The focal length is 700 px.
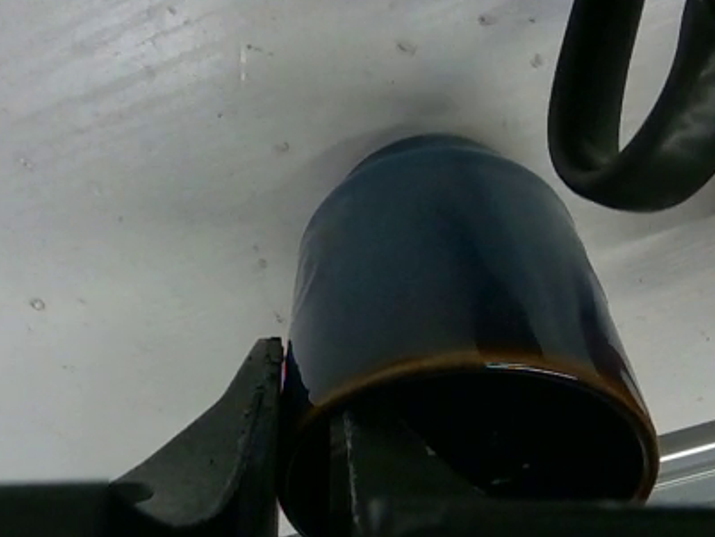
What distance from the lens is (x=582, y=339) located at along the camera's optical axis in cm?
10.6

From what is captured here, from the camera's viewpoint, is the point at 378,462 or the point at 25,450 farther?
the point at 25,450

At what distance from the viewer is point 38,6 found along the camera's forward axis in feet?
0.450

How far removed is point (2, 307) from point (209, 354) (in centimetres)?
5.9

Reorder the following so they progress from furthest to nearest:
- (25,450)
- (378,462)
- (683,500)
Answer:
(683,500), (25,450), (378,462)

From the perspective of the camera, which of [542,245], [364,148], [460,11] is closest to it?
[542,245]

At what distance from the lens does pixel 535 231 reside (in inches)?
4.95

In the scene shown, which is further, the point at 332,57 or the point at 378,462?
the point at 332,57

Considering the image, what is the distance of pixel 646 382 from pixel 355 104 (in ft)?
0.468

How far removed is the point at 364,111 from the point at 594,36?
65 millimetres

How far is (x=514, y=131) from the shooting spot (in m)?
0.164

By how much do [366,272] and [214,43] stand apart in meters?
0.063

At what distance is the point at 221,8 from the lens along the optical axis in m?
0.140

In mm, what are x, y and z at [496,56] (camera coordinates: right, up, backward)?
(30, 46, -151)

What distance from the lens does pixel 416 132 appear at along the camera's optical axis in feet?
0.534

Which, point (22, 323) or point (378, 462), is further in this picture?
point (22, 323)

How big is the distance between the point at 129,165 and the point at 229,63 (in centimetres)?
3.6

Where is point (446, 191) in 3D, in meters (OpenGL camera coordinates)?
(0.017, 0.014, -0.130)

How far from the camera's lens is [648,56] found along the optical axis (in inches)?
6.05

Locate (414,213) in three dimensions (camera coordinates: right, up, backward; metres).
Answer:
(0.010, 0.010, -0.126)

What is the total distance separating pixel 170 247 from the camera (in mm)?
180

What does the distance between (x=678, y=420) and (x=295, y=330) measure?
0.578ft

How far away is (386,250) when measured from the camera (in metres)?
0.121
